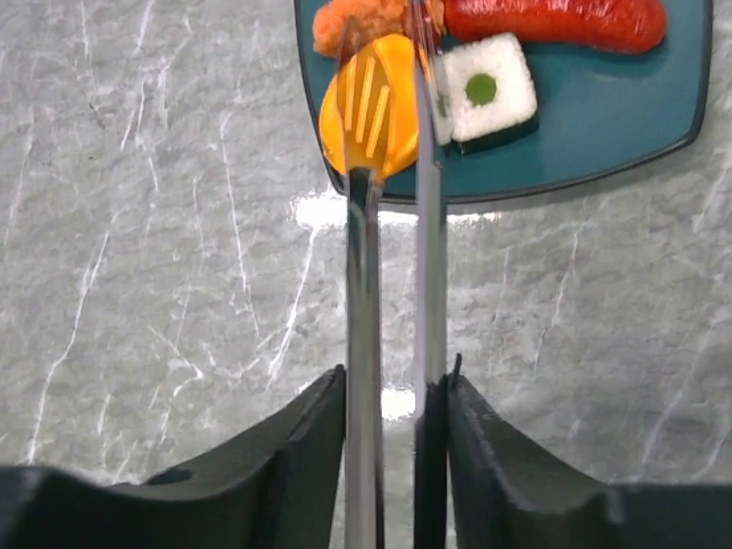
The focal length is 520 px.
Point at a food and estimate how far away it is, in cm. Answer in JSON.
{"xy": [609, 25], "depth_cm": 21.5}
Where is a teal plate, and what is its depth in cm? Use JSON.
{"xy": [614, 113], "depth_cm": 23.1}
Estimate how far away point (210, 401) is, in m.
0.304
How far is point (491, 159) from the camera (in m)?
0.244
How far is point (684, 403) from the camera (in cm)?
25.1
